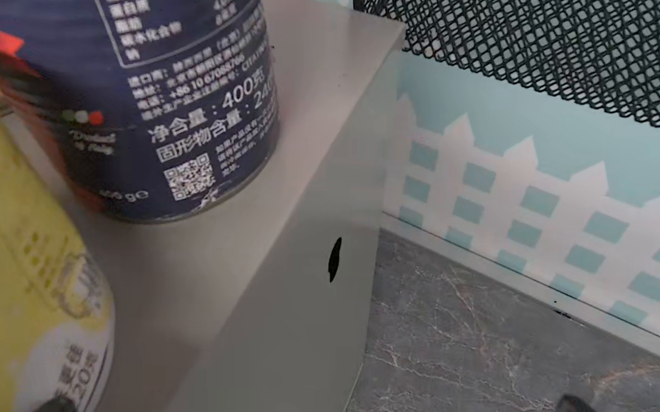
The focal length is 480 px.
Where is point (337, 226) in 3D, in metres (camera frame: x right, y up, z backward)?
(0.003, -0.007, -0.199)

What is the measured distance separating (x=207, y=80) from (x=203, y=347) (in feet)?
0.199

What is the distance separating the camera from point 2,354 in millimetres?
83

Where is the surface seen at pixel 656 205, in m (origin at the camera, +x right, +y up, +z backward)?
(0.279, 0.003, -0.424)

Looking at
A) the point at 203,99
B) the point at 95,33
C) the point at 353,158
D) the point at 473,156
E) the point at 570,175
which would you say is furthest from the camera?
the point at 473,156

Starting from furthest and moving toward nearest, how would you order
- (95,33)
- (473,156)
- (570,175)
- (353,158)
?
(473,156) → (570,175) → (353,158) → (95,33)

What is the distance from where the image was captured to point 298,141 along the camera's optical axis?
0.159m

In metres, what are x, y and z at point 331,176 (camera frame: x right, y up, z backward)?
(0.000, 0.011, -0.168)

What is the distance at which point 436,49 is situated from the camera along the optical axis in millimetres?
220

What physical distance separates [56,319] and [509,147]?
43.3 cm

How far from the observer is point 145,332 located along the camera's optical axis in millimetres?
121

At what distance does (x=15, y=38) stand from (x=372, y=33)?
0.136 metres

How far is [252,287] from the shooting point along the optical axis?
13.3cm

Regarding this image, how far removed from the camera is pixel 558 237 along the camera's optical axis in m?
0.503

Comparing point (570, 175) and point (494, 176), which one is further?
point (494, 176)

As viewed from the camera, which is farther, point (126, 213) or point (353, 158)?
point (353, 158)

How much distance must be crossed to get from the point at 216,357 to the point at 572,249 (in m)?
0.470

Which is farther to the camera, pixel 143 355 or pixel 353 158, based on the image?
pixel 353 158

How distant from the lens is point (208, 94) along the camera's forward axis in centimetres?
11.5

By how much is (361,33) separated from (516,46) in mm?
66

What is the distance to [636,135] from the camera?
1.280 feet

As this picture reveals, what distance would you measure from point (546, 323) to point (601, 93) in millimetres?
359

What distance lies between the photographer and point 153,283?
12.9 cm
